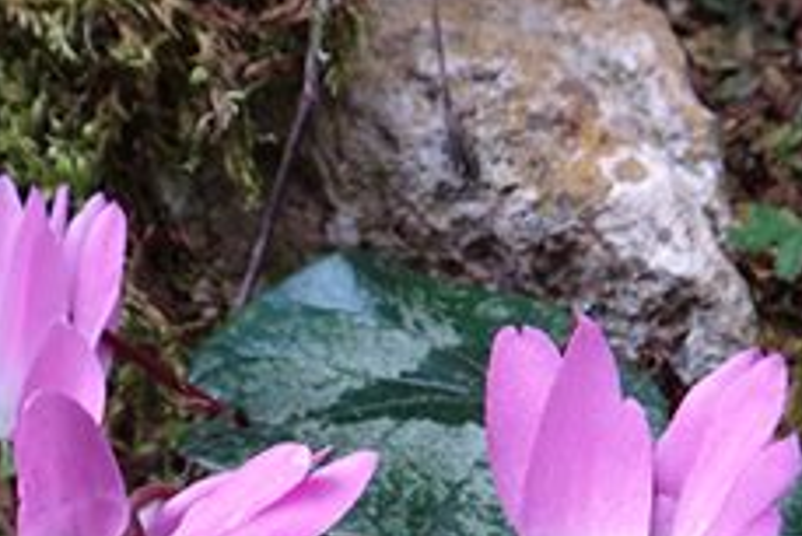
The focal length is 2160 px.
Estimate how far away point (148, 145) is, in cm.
28.8
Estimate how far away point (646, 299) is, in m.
0.28
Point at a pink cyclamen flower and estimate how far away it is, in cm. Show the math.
Location: (152, 534)
Endpoints: (22, 534), (351, 506)
Size in the image = sqrt((351 - 22)**2 + (534 - 506)**2) = 330 px
Physical size ~ 3.3 cm
Depth = focal length * physical size / size in the image = 2160 * 3.3 / 330 = 21.6 cm
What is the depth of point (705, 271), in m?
0.28
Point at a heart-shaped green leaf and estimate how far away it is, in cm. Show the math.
Location: (379, 397)
Endpoints: (236, 317), (656, 422)
Size in the image = sqrt((656 - 236)**2 + (422 - 317)**2) = 433 px
Physical size ~ 5.1 cm
Depth = focal length * physical size / size in the image = 2160 * 5.1 / 433 = 25.4 cm
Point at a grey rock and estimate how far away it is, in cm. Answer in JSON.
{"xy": [534, 145], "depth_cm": 29.0}
